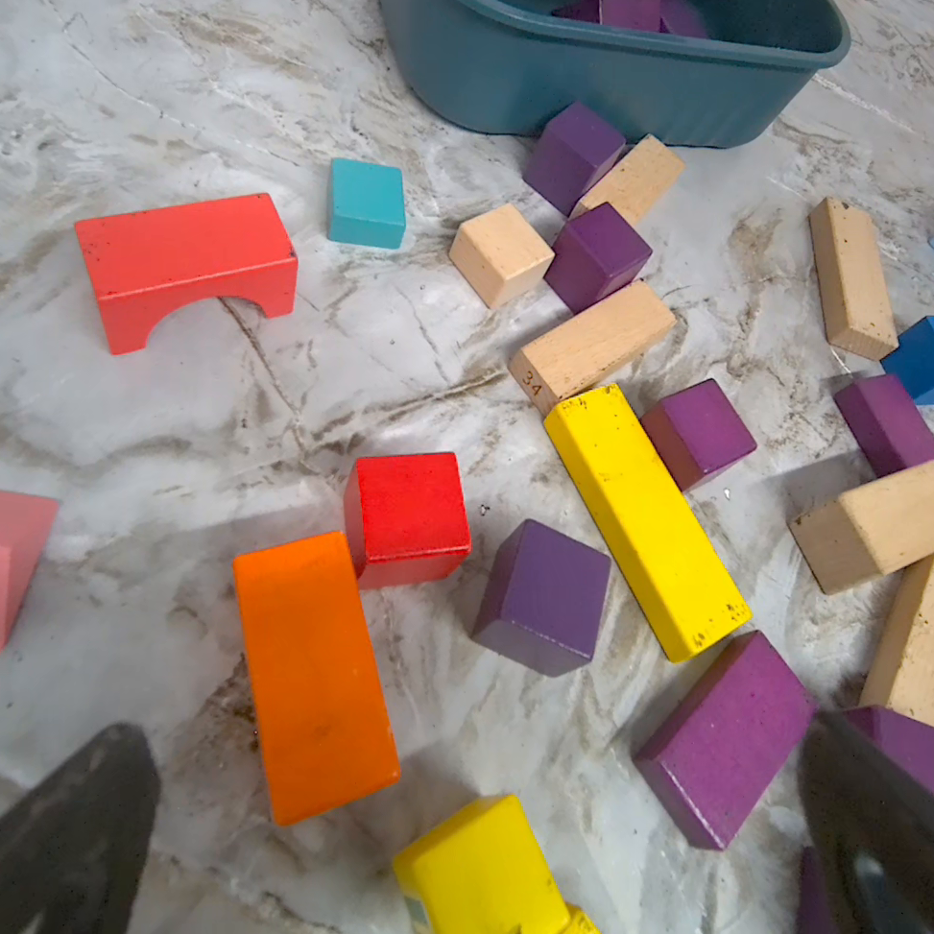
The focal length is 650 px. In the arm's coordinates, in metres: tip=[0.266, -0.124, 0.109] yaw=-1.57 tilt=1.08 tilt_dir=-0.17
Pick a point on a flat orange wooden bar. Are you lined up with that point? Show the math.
Flat orange wooden bar: pixel (308, 677)
Going straight down, the gripper lands at: (393, 774)
Gap right in the image ≈ -0.022 m
Gap up in the image ≈ 0.018 m
Image right, in the arm's axes = (cos(yaw), sin(yaw)) = (cos(-1.57), sin(-1.57)) = (0.001, -1.000)
Image up, in the arm's axes = (-sin(yaw), cos(yaw)) = (1.000, 0.001)
Move = gap right × image right + gap up × image up = -0.022 × (0.001, -1.000) + 0.018 × (1.000, 0.001) = (0.018, 0.022) m
New position = tip + move = (0.266, -0.124) + (0.018, 0.022) = (0.284, -0.102) m
Distance to move = √(0.018² + 0.022²) = 0.028 m
Lined up (within 0.02 m)? 0.028 ≥ 0.02, so no
